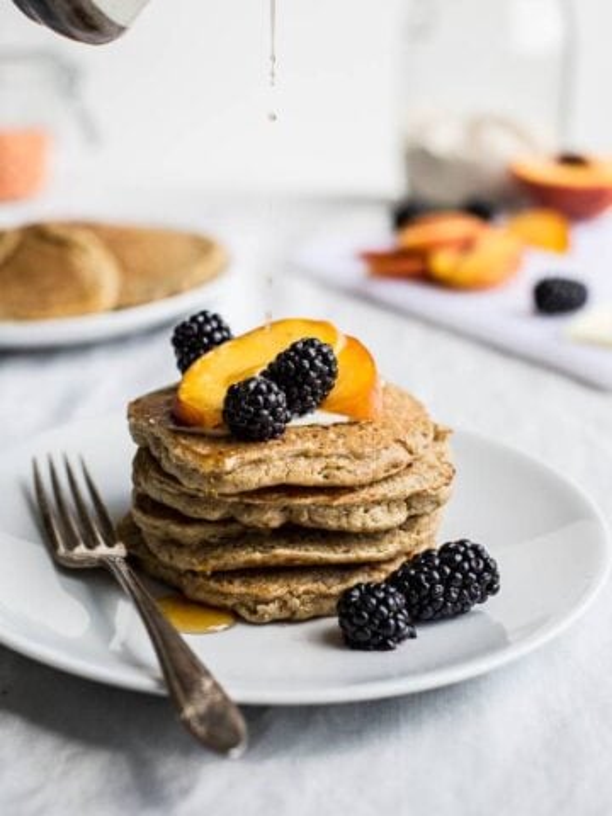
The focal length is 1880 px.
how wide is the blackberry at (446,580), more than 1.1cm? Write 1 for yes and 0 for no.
1

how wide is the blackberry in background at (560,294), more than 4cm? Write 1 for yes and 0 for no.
0

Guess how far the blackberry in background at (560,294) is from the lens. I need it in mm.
Approximately 937mm.

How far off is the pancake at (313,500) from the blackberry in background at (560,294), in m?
Roughly 0.365m in a straight line.

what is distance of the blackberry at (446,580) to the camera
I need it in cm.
I'd say 59.8cm.

